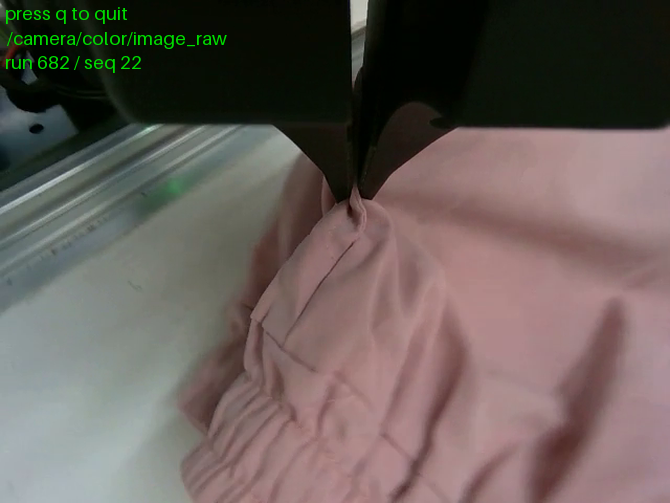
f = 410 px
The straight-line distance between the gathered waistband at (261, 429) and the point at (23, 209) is 153 millimeters.
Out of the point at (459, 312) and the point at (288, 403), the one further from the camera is the point at (459, 312).
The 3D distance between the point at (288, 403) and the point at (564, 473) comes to 121 millimeters.
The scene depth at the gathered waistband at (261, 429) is 144 millimeters.
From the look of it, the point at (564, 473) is 168 millimeters from the camera.
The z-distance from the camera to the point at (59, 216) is 192 millimeters.
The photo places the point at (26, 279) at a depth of 175 millimeters.
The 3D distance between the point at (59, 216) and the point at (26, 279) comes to 33 millimeters.
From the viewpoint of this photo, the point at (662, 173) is 234 millimeters away.
